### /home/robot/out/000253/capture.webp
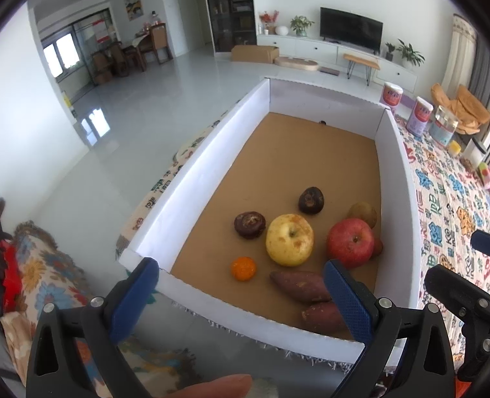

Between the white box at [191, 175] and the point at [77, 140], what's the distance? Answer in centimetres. Around 178.7 cm
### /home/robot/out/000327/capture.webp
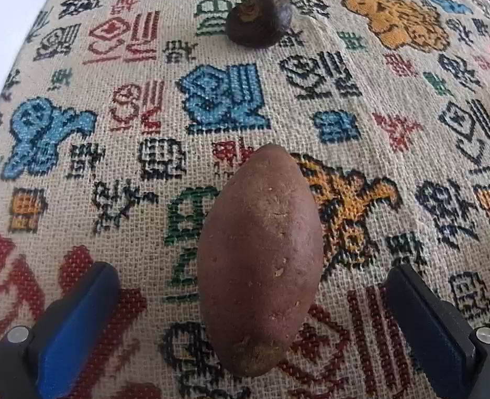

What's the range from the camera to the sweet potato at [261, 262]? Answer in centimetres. Around 8.6 cm
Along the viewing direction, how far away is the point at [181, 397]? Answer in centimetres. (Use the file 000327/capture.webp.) Around 9.6 cm
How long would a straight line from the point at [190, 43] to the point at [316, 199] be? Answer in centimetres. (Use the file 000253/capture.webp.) Around 475.2 cm
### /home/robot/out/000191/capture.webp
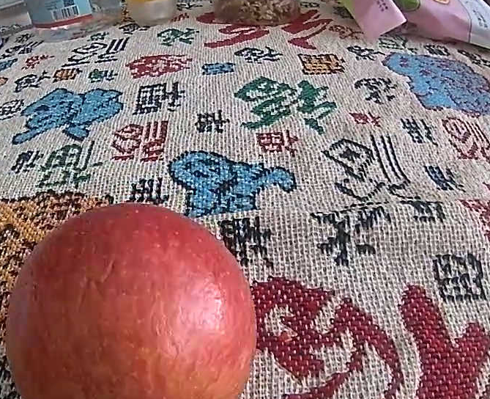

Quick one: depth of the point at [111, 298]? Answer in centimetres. Around 8.2 cm
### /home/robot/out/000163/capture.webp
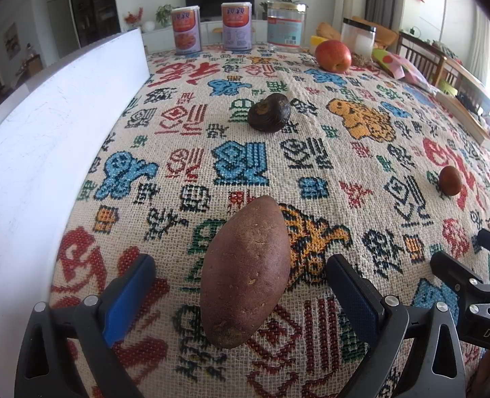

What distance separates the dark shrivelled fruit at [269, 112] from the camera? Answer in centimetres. Around 17.0 cm
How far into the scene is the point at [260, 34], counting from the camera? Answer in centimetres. Around 201.5 cm
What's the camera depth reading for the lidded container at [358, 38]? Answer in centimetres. Around 32.4 cm
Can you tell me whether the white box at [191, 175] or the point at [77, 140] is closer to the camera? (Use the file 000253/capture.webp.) The white box at [191, 175]
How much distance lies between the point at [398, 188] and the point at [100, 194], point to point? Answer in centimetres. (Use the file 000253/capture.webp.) Around 154.0 cm
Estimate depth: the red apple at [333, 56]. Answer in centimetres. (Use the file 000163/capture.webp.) Around 27.6 cm
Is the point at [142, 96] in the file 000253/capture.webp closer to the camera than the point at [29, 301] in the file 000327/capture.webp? No
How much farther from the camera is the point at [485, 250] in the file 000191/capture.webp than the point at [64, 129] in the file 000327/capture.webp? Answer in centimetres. 2.7 cm
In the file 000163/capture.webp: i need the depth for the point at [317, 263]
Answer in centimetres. Around 11.3 cm
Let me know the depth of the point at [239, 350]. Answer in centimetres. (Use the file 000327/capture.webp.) Around 8.3 cm
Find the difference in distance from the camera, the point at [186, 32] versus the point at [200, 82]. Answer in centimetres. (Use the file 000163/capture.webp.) Around 7.1 cm
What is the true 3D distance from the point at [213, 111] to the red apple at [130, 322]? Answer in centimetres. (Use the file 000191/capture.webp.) Around 20.0 cm
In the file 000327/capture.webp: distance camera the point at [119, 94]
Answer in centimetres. Around 16.0 cm
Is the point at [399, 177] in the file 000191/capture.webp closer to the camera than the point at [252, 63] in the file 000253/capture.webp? Yes
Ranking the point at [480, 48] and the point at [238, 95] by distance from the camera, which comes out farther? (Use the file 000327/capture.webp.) The point at [480, 48]
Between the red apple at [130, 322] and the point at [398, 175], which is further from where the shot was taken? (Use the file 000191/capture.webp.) The point at [398, 175]
